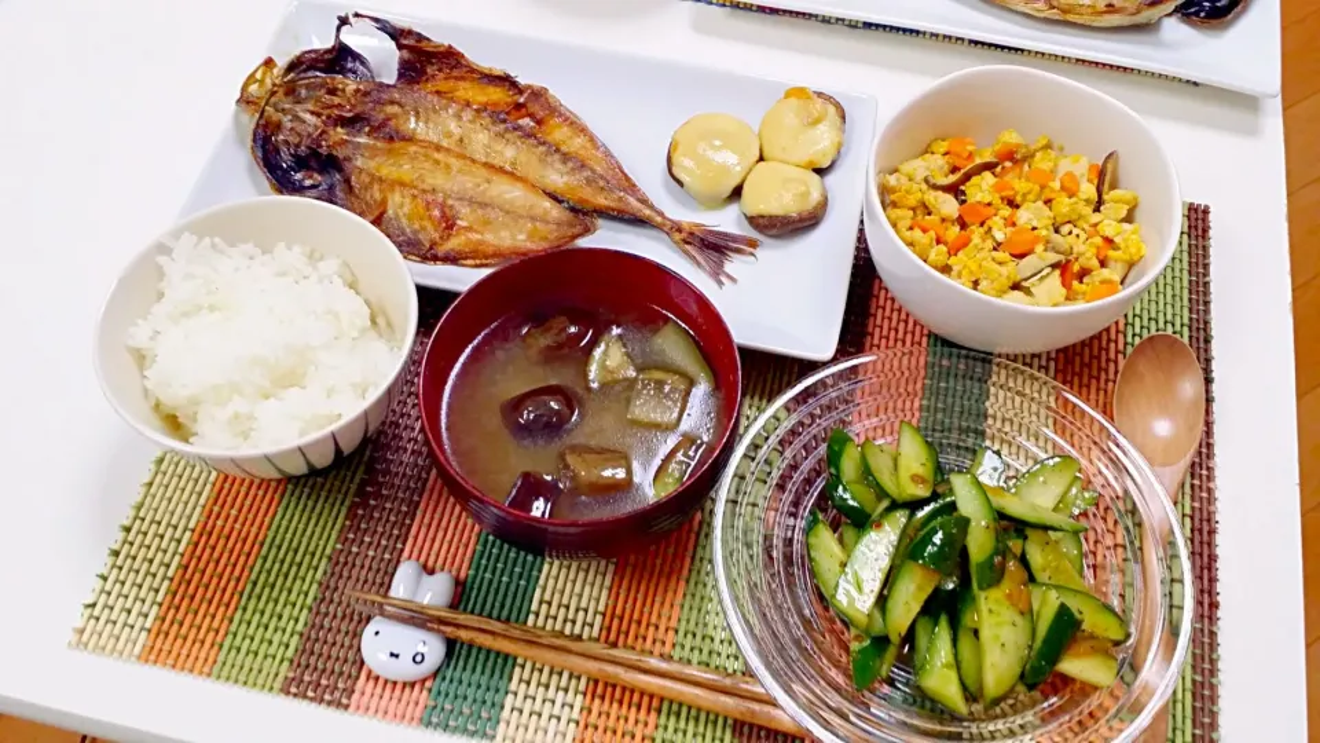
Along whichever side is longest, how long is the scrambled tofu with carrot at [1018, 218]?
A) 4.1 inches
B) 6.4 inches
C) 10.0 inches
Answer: A)
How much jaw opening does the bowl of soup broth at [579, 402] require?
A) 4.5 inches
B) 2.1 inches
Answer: A)
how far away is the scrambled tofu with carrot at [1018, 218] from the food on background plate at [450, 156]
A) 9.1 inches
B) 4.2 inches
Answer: A)
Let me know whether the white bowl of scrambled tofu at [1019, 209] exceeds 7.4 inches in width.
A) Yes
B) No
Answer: B)
